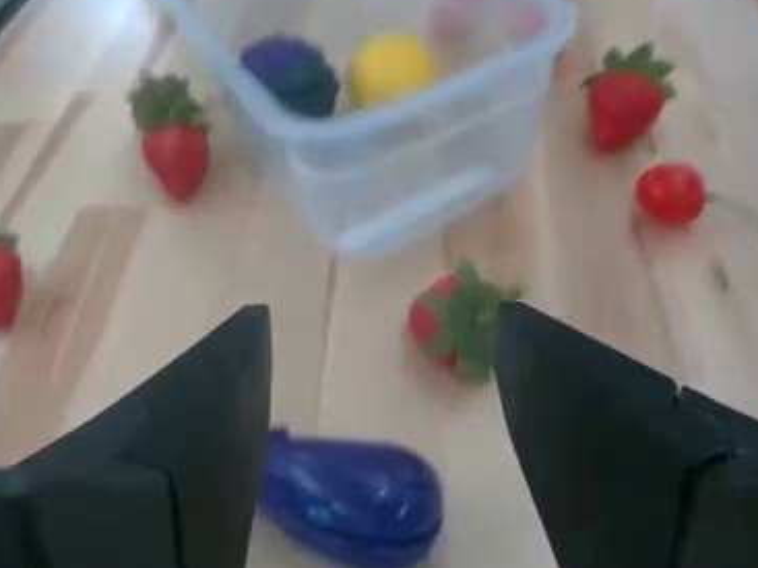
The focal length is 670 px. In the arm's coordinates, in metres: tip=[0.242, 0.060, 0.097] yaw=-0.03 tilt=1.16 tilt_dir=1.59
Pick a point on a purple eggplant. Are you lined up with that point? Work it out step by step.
Purple eggplant: at (354, 492)
Where the gripper would land if lowered straight down: (402, 535)
Gap right in the image: about -0.012 m
Gap up in the image: about 0.011 m
Image right, in the arm's axes = (cos(yaw), sin(yaw)) = (cos(-0.03), sin(-0.03)) = (1.000, -0.030)
Image up, in the arm's axes = (-sin(yaw), cos(yaw)) = (0.030, 1.000)
Move = gap right * image right + gap up * image up = -0.012 * (1.000, -0.030) + 0.011 * (0.030, 1.000) = (-0.012, 0.011) m
Target = tip + move = (0.242, 0.060) + (-0.012, 0.011) = (0.230, 0.071) m
Length of the move = sqrt((-0.012)^2 + 0.011^2) = 0.016 m
Lined up (within 0.02 m)? 0.016 < 0.02, so yes
